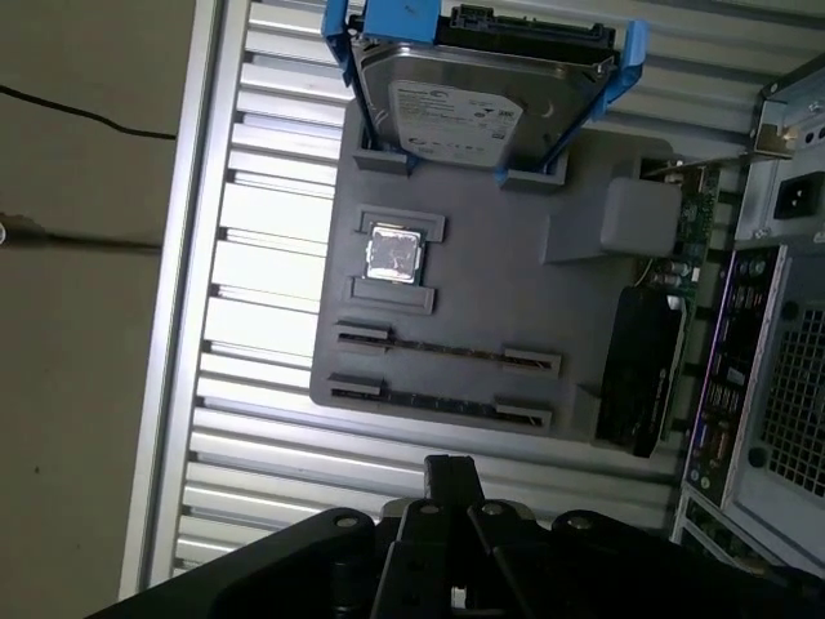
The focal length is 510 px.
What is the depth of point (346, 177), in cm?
33.4
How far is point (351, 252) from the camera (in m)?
0.34
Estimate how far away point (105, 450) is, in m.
1.18
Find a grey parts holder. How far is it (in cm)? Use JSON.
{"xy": [491, 342], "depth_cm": 34.0}
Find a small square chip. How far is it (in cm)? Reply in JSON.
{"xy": [393, 248], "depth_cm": 32.5}
